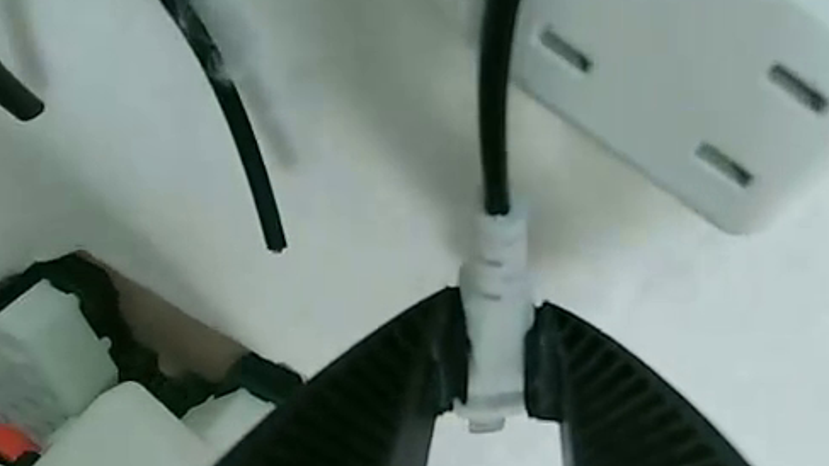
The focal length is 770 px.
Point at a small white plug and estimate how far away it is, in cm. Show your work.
Location: (496, 305)
Opposite edges: (465, 316), (533, 315)
Apparent size = sqrt((533 - 465)^2 + (316 - 315)^2) = 68 px
Physical size: about 1.1 cm
Depth = focal length * physical size / apparent size = 770 * 1.1 / 68 = 12.5 cm
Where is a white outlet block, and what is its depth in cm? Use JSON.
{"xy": [736, 68], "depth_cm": 8.3}
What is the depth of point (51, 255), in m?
0.189
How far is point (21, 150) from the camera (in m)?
0.164
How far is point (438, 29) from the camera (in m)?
0.114
